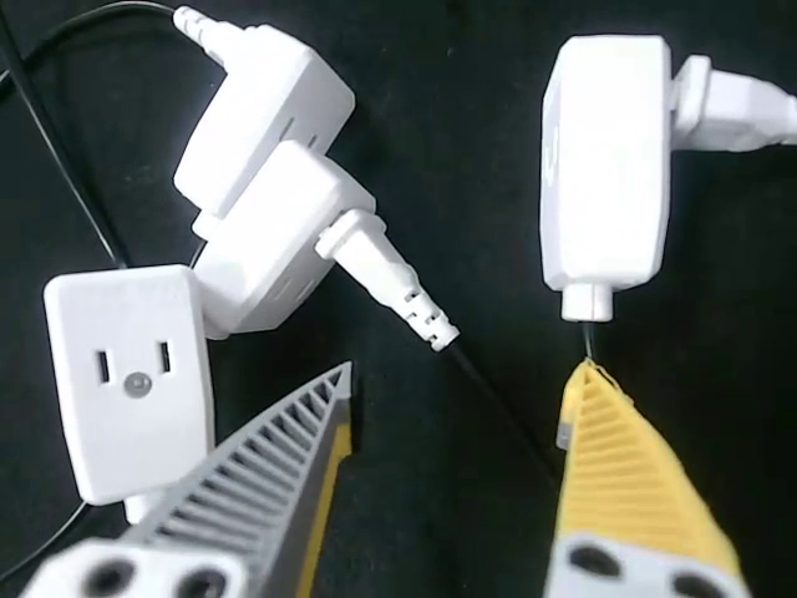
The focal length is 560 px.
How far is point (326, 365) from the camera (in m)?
0.15
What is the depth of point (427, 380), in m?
0.14
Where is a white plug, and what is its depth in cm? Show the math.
Pixel: (735, 105)
Edges: (734, 74), (734, 151)
Apparent size = 151 - 74 = 77 px
Physical size: about 1.6 cm
Depth = focal length * physical size / apparent size = 560 * 1.6 / 77 = 11.6 cm
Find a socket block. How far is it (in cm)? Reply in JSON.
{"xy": [126, 375], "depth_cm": 12.0}
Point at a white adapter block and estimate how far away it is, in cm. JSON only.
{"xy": [604, 163], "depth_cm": 10.7}
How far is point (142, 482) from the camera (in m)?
0.12
